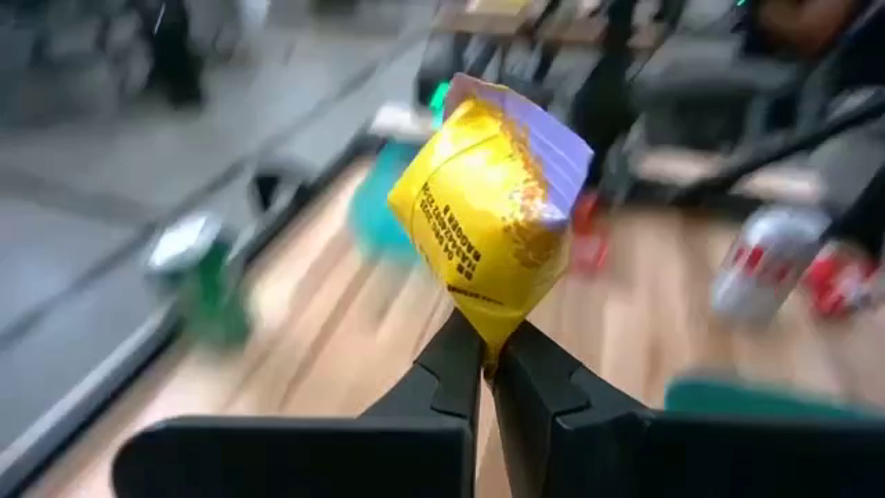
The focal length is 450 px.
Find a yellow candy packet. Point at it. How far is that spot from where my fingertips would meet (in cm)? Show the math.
Where the fingertips would meet: at (486, 331), depth: about 11.0 cm
Yellow candy packet: at (484, 194), depth: about 8.5 cm
Forward = object depth - fingertip depth = 8.5 - 11.0 = -2.5 cm
Right of the fingertips: about -0.3 cm
Down from the fingertips: about -3.0 cm
Total distance = sqrt(forward^2 + right^2 + down^2) = sqrt((-2.5)^2 + (-0.3)^2 + (-3.0)^2) = 3.9 cm
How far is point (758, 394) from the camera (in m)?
0.331
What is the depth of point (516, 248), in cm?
8.0
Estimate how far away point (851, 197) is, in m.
0.589
